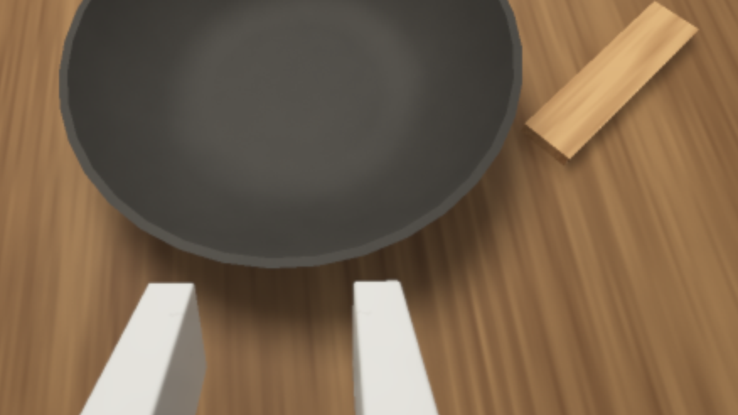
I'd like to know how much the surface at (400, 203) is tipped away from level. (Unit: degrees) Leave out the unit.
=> 45
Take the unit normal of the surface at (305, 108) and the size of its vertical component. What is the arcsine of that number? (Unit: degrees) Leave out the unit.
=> 90
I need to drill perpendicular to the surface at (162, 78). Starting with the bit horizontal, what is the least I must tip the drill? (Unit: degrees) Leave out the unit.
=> 58
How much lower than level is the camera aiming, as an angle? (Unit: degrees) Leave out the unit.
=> 68
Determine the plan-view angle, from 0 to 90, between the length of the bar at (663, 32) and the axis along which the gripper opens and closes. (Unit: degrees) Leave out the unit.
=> 42
